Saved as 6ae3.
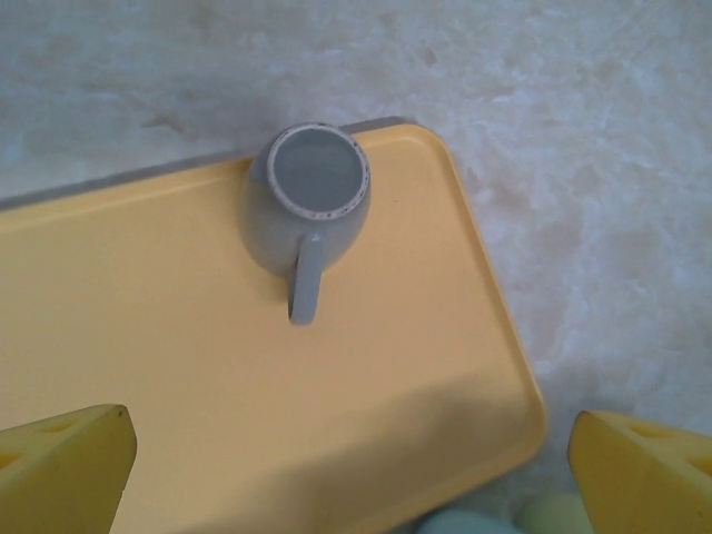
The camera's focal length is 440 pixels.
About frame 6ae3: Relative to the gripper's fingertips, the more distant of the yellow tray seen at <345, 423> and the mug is the yellow tray.
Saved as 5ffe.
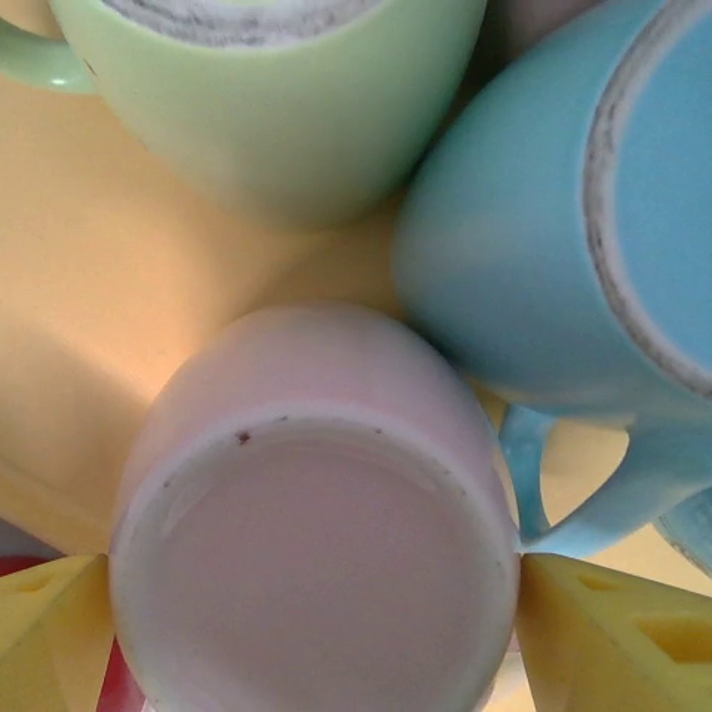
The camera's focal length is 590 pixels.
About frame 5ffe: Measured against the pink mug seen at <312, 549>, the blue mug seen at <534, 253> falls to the right in the image.
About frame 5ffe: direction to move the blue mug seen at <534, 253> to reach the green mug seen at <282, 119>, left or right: left
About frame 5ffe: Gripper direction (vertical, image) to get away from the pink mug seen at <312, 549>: down.
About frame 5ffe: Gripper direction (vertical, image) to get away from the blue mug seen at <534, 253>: down.
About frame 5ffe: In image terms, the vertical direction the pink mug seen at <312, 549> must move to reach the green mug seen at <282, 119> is up.
